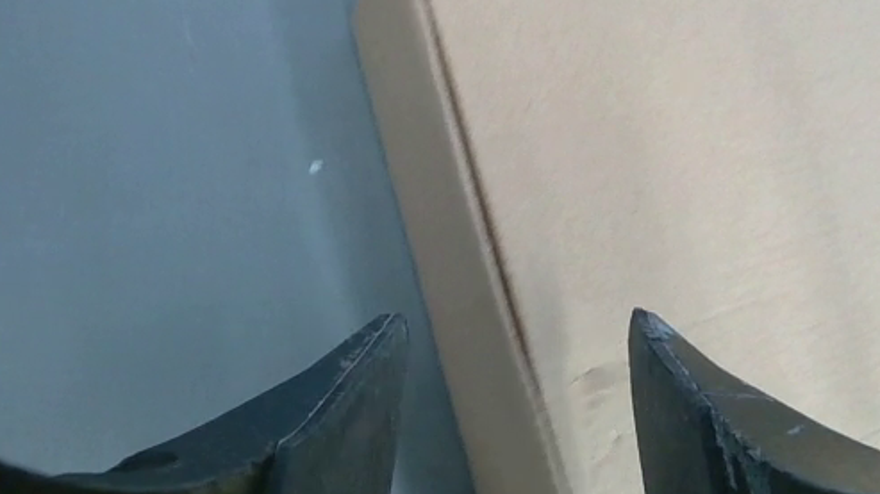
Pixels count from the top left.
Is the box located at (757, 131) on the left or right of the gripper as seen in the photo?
right
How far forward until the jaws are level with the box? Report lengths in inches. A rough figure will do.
4
